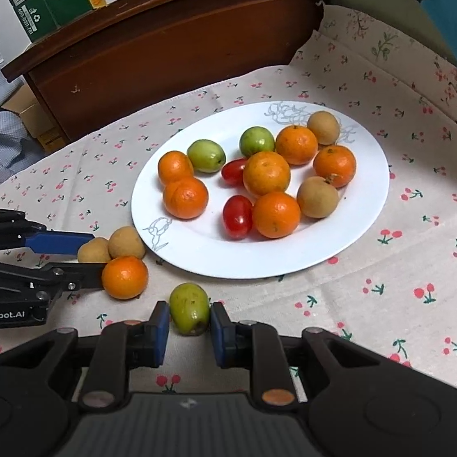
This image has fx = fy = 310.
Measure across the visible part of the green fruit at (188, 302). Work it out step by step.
Physical size ≈ 2.8 cm
Endpoints: (188, 282), (190, 335)
Size in the image = √((190 − 188)² + (335 − 282)²) = 53 px
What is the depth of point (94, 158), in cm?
35.5
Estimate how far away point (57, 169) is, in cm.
38.1
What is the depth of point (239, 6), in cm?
30.9
